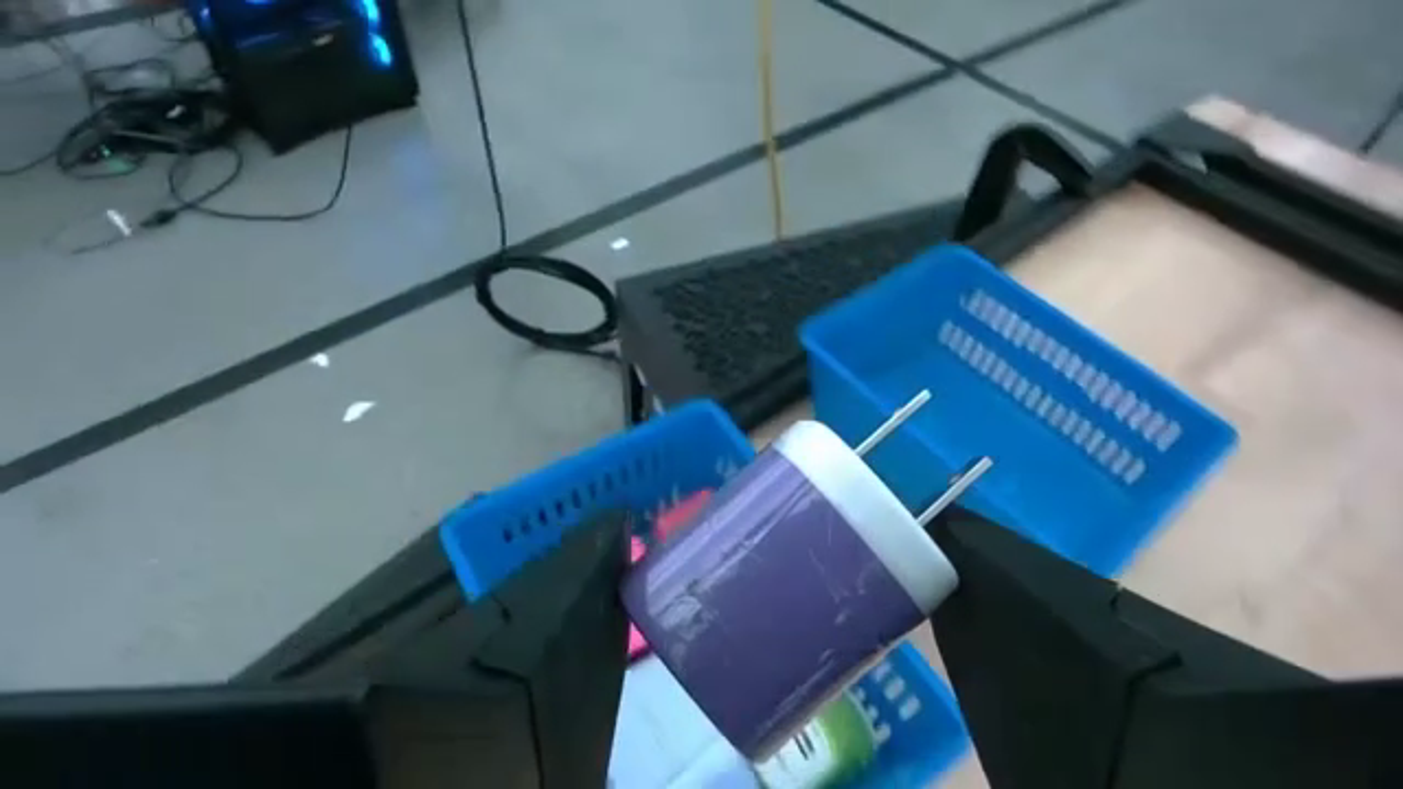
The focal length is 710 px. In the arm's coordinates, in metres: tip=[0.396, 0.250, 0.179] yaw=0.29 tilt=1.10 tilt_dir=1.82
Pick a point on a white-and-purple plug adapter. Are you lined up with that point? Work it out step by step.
White-and-purple plug adapter: pixel (788, 590)
Going straight down, the gripper lands at: (773, 526)
Offset right in the image ≈ -0.002 m
Offset up in the image ≈ -0.020 m
Image right, in the arm's axes = (cos(yaw), sin(yaw)) = (cos(0.29), sin(0.29)) = (0.958, 0.286)
Image up, in the arm's axes = (-sin(yaw), cos(yaw)) = (-0.286, 0.958)
Move = offset right × image right + offset up × image up = -0.002 × (0.958, 0.286) + (-0.020) × (-0.286, 0.958) = (0.004, -0.020) m
Goal = tip + move = (0.396, 0.250) + (0.004, -0.020) = (0.400, 0.230) m
Length of the move = √(0.004² + (-0.020)²) = 0.02040 m
Lined up (within 0.02 m)? 0.02040 ≥ 0.02, so no
